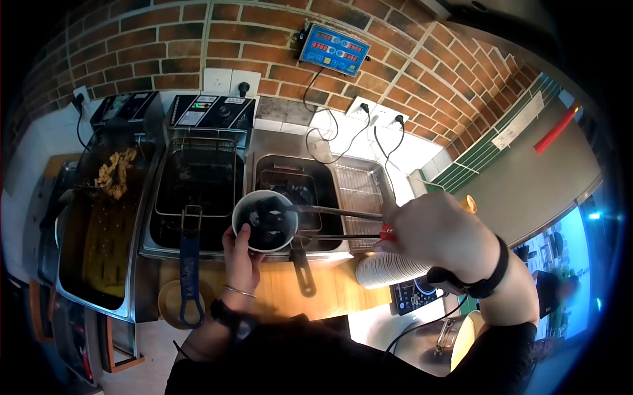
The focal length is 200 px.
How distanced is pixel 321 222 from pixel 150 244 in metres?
0.469

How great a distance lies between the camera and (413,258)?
0.198 meters

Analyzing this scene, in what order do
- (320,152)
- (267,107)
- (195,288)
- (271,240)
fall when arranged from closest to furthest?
(195,288) < (271,240) < (267,107) < (320,152)

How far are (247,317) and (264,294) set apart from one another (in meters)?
0.313

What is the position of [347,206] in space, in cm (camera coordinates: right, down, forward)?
(16.4, 2.2, 86.1)

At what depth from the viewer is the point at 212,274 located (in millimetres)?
526

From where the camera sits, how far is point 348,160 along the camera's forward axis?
3.039 ft

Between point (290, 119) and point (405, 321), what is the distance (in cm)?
93.2

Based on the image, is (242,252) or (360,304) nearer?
(242,252)

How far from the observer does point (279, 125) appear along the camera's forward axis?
70.5 cm

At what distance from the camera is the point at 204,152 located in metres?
0.542

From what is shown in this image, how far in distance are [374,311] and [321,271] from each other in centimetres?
26.9

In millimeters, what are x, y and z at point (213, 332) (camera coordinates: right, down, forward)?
(-155, 213, 250)

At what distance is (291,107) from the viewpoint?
0.643 meters

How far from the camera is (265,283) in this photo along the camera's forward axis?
59.0 centimetres

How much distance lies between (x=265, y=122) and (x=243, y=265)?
541 millimetres

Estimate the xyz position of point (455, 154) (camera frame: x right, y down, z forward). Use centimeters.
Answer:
(78.0, -25.1, 85.1)

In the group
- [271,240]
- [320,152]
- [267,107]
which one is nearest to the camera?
[271,240]

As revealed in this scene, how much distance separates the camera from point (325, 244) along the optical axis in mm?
644

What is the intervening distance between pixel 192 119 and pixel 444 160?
1.158 m

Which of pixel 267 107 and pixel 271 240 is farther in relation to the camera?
pixel 267 107

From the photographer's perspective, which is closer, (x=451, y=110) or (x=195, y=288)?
(x=195, y=288)

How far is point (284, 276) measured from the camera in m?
0.607
